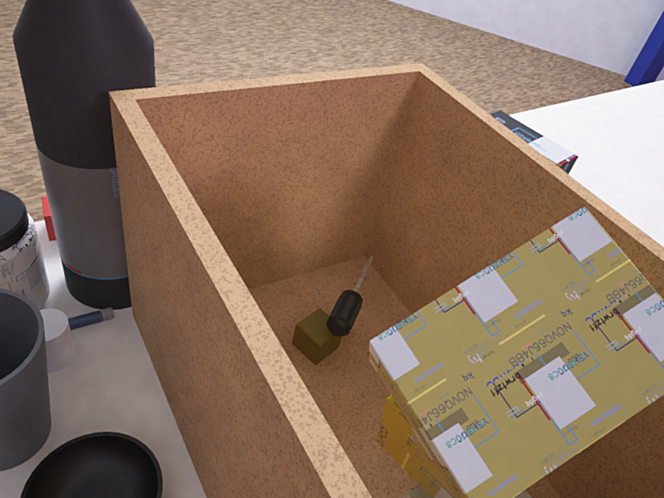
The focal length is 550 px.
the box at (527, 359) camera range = 23.0cm
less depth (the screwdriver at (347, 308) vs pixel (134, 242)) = Pixel (134, 242)
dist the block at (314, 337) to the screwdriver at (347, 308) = 3.7cm
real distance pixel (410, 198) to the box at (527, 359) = 29.5cm
